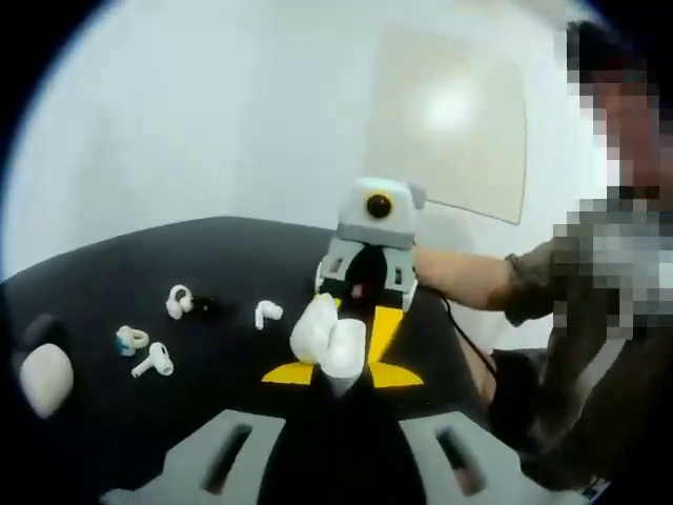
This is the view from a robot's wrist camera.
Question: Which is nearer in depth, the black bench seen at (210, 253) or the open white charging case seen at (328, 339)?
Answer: open white charging case

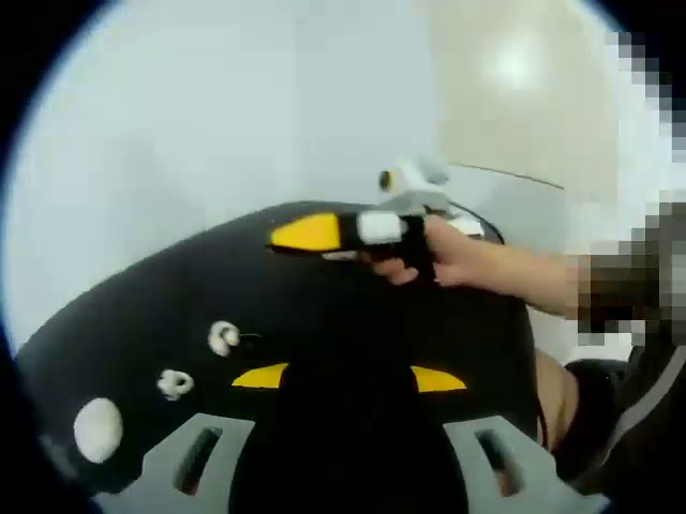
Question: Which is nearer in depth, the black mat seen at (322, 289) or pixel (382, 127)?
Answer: black mat seen at (322, 289)

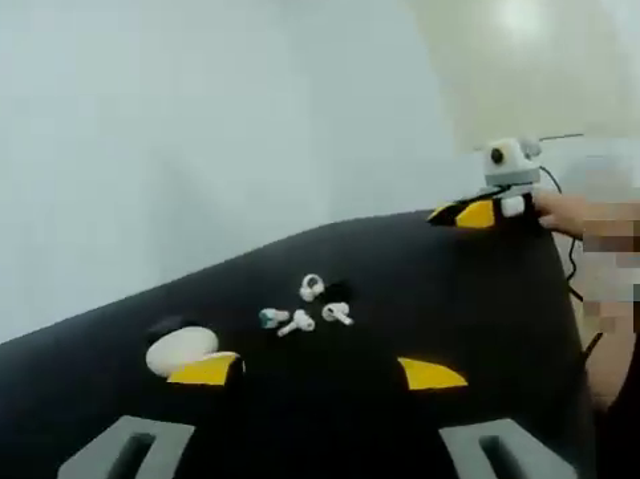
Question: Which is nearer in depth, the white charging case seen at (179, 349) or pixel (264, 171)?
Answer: white charging case seen at (179, 349)

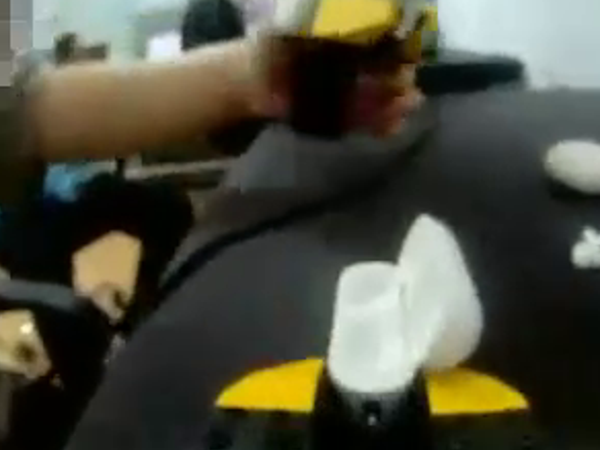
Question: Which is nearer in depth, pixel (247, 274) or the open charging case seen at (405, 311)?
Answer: open charging case seen at (405, 311)

